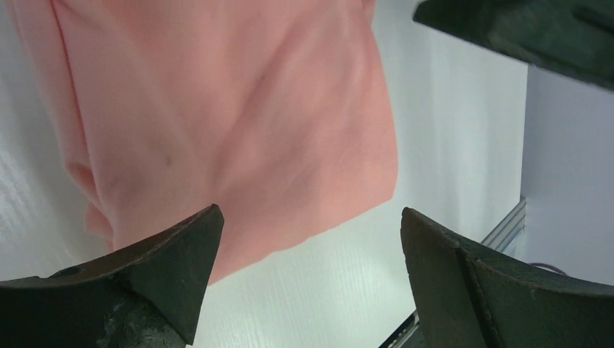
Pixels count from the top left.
What distance is point x=360, y=240 from the camera at? 33.1 centimetres
What's the length of the vector from point x=300, y=54 to point x=179, y=64? 8.7 centimetres
How far is point x=360, y=240 to point x=480, y=197? 30.7 centimetres
How far away from the viewer does point x=525, y=113 sit? 65.6 centimetres
Where along the depth axis is point x=81, y=213, counting from the camera? 16.7 centimetres
